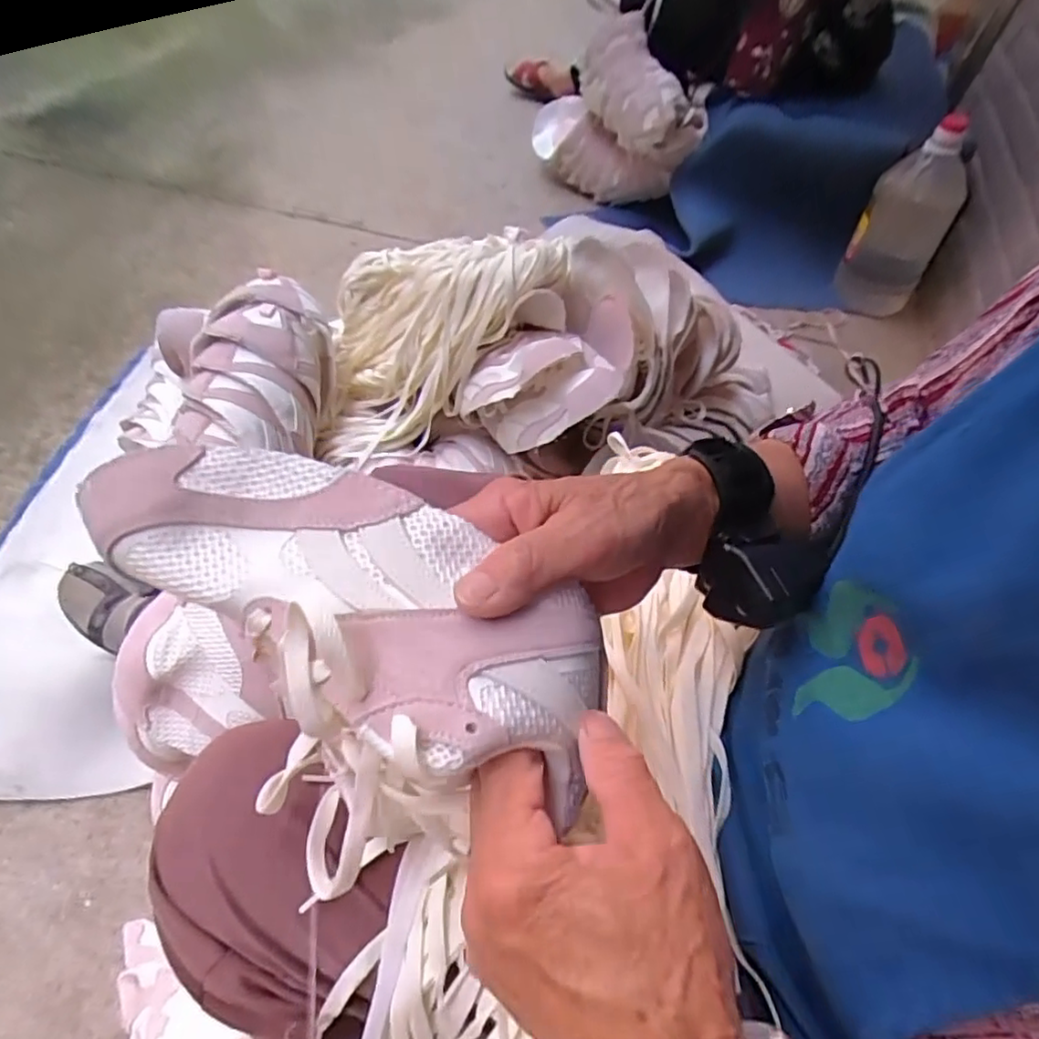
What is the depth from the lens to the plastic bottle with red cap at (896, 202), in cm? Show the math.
Opposite edges: (965, 113), (848, 311)
Actual size across the view ≈ 46.9 cm
Apparent size = √((965 - 848)² + (311 - 113)²) = 230 px
Focal length ≈ 620 px
Depth = focal length · actual size / apparent size = 620 · 46.9 / 230 = 126.4 cm
